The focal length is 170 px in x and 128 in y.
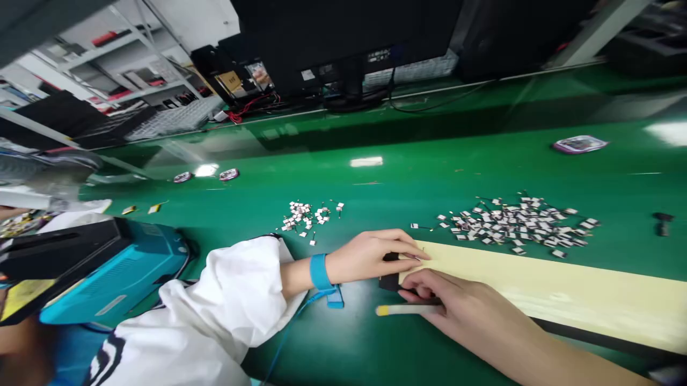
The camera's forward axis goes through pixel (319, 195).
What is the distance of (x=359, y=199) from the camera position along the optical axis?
11.87 inches

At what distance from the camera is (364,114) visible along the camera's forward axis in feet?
1.730

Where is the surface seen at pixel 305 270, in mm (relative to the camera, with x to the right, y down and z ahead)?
(-17, 118, 198)

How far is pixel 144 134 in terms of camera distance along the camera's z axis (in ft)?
2.424

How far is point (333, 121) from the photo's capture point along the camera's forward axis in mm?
584

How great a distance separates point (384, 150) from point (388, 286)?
0.615 meters

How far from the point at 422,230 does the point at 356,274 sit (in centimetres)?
12.6

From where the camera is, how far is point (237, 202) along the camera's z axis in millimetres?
484

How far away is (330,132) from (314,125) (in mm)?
71

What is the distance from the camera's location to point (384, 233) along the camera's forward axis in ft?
0.676

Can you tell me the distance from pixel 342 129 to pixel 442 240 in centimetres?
57.4

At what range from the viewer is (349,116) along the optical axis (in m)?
0.552

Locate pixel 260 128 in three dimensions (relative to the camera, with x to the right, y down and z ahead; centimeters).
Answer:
(-24.4, -37.3, 68.8)

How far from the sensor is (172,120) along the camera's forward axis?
0.735 m

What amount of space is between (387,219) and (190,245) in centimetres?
36.1

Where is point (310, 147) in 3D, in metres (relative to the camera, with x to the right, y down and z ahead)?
(-0.036, -0.281, 0.722)

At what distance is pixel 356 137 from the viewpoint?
0.640 m
